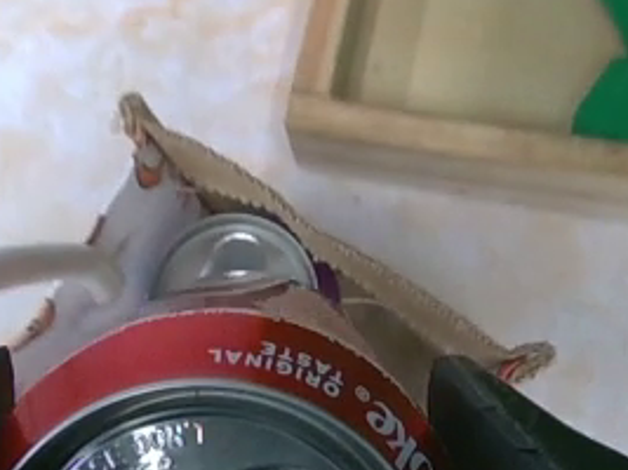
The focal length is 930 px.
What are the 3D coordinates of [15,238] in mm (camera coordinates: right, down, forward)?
(-138, 2, 417)

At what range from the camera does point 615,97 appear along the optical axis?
382 millimetres

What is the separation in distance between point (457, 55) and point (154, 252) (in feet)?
0.62

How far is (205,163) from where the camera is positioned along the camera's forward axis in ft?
0.86

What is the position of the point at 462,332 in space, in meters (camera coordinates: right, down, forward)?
(0.038, 0.026, 0.245)

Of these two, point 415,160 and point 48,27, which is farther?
point 48,27

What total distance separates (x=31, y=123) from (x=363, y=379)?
355mm

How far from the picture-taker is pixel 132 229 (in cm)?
27.1

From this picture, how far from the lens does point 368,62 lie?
1.369 ft

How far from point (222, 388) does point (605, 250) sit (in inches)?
12.51

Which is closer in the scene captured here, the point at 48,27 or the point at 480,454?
the point at 480,454

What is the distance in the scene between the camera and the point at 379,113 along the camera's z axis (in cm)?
36.2

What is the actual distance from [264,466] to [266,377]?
0.033 ft

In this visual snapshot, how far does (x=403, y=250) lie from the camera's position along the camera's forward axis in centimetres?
40.0

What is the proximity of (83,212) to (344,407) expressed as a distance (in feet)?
1.08

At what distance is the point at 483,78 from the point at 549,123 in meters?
0.04

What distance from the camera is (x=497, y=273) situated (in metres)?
0.39

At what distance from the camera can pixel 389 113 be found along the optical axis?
0.36 meters

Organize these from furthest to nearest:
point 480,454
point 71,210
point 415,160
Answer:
point 71,210 > point 415,160 > point 480,454

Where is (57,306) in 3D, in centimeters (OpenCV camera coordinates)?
(-7.2, 2.0, 25.6)

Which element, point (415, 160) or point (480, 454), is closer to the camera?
point (480, 454)

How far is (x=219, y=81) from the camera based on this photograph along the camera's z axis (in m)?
0.43

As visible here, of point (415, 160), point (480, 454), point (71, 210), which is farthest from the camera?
point (71, 210)
